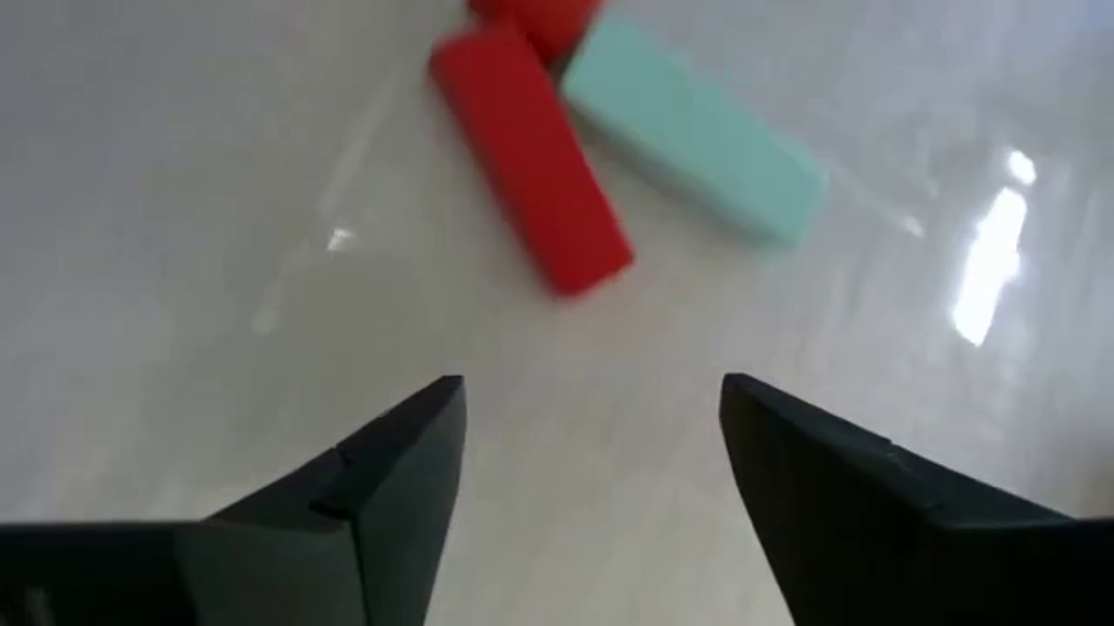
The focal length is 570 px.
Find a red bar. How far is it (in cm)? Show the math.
Location: (484, 66)
Opposite edges: (467, 34), (599, 281)
Apparent span = sqrt((599 - 467)**2 + (281 - 34)**2) = 280 px
Real span ~ 7.0 cm
Distance = focal length * real span / apparent span = 570 * 7.0 / 280 = 14.2 cm
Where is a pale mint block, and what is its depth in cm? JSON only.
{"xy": [664, 112], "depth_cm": 15.7}
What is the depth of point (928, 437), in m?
0.213
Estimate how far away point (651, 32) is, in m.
0.173
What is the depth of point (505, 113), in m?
0.143
